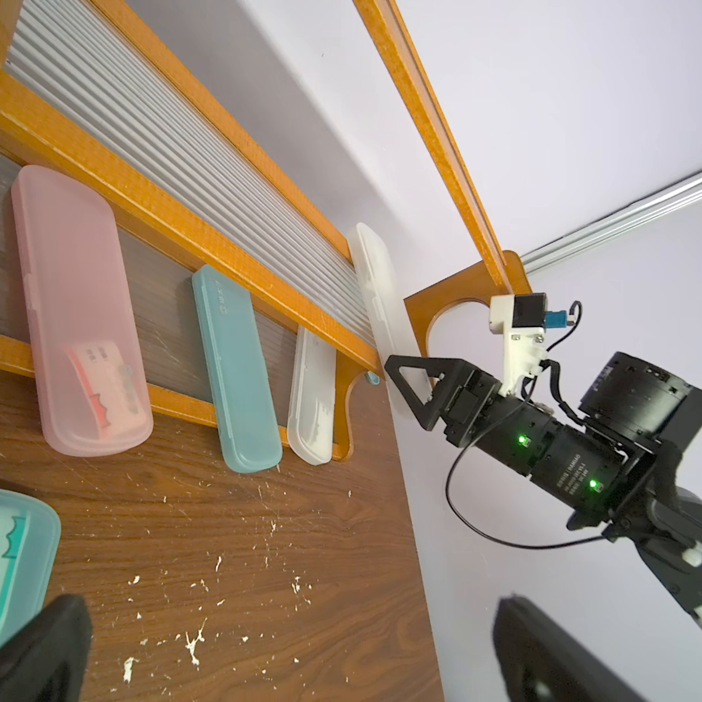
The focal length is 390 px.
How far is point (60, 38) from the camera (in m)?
0.209
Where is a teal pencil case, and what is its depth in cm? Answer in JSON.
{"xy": [247, 425], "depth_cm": 40.7}
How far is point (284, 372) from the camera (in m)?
0.538
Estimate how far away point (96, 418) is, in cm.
28.0
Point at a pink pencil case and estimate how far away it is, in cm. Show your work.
Position in the image: (95, 405)
Endpoints: (28, 315), (129, 301)
Apparent size = sqrt((129 - 28)^2 + (315 - 301)^2) = 102 px
Actual size: about 7.6 cm
Depth = focal length * actual size / apparent size = 390 * 7.6 / 102 = 29.1 cm
